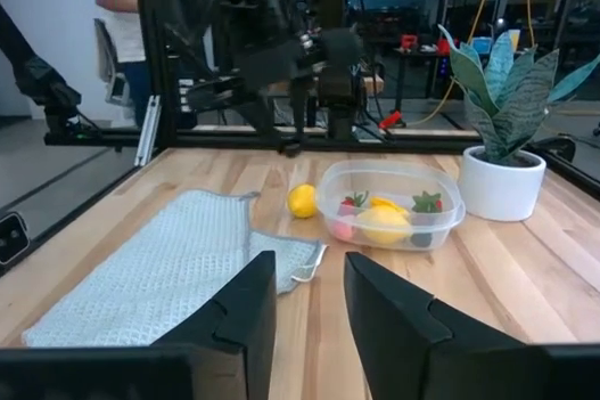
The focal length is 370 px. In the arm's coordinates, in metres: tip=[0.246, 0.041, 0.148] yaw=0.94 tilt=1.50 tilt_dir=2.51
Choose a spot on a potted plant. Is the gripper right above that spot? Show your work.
Potted plant: pixel (504, 125)
Where the gripper would land: below the image
Gap right in the image ~ 0.250 m
Gap up in the image ~ 0.349 m
Image right, in the arm's axes = (cos(yaw), sin(yaw)) = (cos(0.94), sin(0.94)) = (0.590, 0.808)
Image up, in the arm's axes = (-sin(yaw), cos(yaw)) = (-0.808, 0.590)
Move = gap right * image right + gap up * image up = 0.250 * (0.590, 0.808) + 0.349 * (-0.808, 0.590) = (-0.134, 0.408) m
Goal = tip + move = (0.246, 0.041) + (-0.134, 0.408) = (0.112, 0.449) m
Length of the move = sqrt((-0.134)**2 + 0.408**2) = 0.429 m
Lined up (within 0.02 m)? 0.429 >= 0.02, so no
